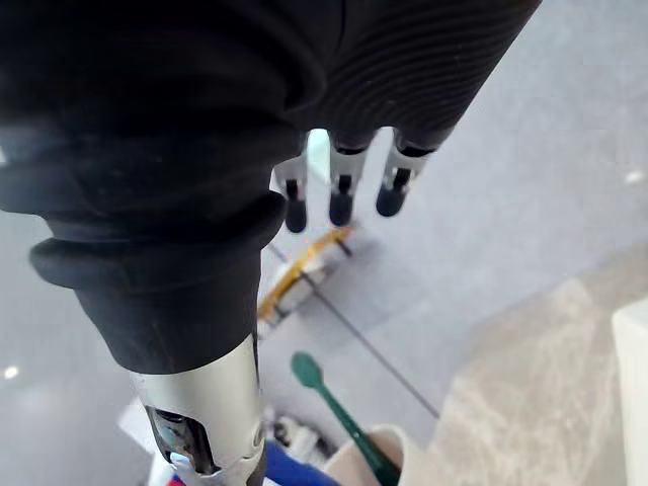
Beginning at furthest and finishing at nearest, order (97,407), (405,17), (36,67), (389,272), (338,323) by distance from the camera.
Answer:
(97,407) > (338,323) > (389,272) > (405,17) > (36,67)

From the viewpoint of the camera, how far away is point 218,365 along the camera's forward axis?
0.090 metres

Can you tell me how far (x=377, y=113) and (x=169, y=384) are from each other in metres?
0.095

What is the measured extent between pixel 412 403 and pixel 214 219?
734 millimetres

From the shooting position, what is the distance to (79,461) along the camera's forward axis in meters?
0.989

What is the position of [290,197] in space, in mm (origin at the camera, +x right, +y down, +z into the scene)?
(-13, -28, 147)

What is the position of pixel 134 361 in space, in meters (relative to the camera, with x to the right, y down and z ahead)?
(-0.050, 0.029, 0.084)

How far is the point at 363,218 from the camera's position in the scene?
1.769 feet

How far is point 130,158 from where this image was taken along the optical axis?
0.048 meters

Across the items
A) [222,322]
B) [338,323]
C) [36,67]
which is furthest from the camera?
[338,323]

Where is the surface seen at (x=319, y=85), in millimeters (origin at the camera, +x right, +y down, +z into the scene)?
(1, -35, 63)

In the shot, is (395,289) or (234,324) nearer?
(234,324)

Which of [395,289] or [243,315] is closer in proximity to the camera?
[243,315]

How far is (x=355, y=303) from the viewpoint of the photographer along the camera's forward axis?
0.638 meters

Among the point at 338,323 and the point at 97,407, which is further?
the point at 97,407

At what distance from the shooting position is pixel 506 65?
348 millimetres

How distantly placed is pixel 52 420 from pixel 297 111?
53.72 inches

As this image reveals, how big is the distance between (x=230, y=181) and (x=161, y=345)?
0.049 m

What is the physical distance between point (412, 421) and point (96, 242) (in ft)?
2.606

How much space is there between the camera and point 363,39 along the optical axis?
0.061 meters

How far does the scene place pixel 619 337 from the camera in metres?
0.278

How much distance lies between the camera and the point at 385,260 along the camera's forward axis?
0.552 meters
